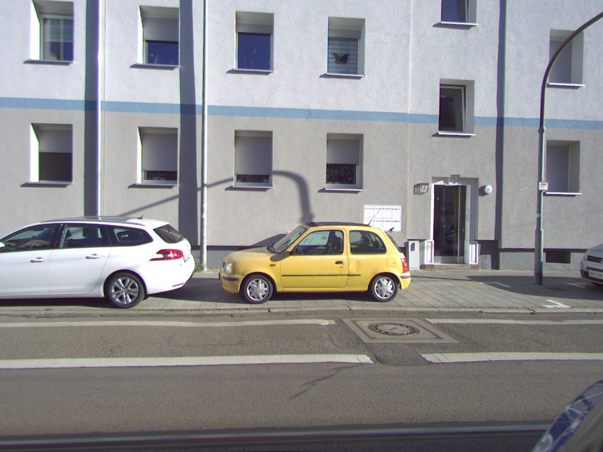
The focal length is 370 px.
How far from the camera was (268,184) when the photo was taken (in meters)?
10.5

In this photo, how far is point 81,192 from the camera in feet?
30.8

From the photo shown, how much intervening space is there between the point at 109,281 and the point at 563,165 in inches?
495

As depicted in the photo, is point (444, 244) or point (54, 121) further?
point (444, 244)

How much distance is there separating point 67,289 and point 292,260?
383 cm

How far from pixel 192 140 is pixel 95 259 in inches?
182

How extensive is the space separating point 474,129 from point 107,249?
9983 mm

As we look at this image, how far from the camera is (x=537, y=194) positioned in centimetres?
1114

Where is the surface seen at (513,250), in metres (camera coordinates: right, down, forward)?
(6.05, 0.67, 11.19)

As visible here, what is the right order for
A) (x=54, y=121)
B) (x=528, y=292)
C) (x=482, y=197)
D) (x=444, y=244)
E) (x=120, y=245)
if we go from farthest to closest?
1. (x=444, y=244)
2. (x=482, y=197)
3. (x=54, y=121)
4. (x=528, y=292)
5. (x=120, y=245)

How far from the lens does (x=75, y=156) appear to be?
931 cm

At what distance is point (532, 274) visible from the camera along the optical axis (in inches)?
399

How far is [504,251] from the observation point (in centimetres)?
1115

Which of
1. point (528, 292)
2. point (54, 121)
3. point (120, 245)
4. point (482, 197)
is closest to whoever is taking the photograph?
point (120, 245)

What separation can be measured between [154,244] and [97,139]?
4652mm

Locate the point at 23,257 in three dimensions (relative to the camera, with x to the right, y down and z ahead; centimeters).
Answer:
(-461, 50, 592)

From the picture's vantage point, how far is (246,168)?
1034cm

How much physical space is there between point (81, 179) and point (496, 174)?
37.3ft

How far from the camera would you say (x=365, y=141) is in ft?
34.2

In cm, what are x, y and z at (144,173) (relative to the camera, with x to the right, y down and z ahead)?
(-433, -140, 999)

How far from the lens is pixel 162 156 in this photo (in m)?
10.00

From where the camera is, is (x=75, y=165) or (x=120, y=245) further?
(x=75, y=165)

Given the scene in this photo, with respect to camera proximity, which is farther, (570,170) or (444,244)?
(444,244)
